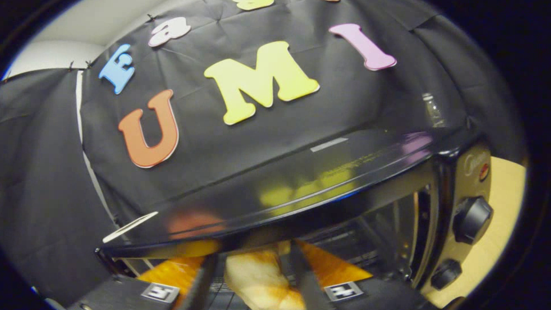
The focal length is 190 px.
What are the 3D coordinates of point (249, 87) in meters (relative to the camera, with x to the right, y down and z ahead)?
(-0.087, -0.276, 0.614)

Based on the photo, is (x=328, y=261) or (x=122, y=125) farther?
(x=122, y=125)

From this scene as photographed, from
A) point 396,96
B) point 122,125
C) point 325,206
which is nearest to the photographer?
point 325,206

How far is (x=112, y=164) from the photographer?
64.1cm

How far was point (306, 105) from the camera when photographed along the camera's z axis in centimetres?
59.6

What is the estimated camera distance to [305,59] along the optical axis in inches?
23.65

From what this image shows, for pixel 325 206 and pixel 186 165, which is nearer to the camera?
pixel 325 206

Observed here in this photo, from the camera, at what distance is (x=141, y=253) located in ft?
0.312

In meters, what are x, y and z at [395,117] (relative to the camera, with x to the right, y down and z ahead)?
(0.449, -0.165, 0.566)

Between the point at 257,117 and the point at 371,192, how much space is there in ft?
1.851

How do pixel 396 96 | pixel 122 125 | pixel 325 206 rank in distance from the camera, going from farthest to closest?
pixel 122 125, pixel 396 96, pixel 325 206

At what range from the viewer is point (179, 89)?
2.063 feet

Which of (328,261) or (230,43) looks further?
(230,43)

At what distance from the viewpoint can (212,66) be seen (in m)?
0.627

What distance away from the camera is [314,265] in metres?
0.093

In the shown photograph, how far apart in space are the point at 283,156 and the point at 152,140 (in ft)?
1.752

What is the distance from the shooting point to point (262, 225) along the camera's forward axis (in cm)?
8.5

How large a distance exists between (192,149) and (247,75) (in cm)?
37.5

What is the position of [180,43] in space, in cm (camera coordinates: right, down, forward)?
(-41.8, -62.1, 63.1)

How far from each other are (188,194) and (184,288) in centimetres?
63.8

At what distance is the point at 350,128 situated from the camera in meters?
0.584

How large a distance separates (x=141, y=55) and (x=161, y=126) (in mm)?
530

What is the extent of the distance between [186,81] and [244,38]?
32.1 cm
